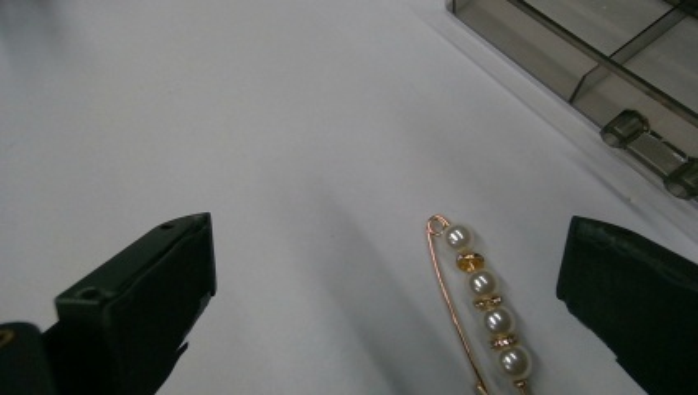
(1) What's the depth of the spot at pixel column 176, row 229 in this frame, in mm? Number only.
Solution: 71
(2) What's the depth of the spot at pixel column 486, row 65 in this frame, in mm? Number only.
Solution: 163
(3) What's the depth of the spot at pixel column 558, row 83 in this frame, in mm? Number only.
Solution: 144
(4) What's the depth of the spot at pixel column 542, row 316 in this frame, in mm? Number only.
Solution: 122
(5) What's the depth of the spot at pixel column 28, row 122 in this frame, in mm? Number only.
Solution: 224
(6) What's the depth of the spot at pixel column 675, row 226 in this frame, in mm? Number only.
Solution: 123
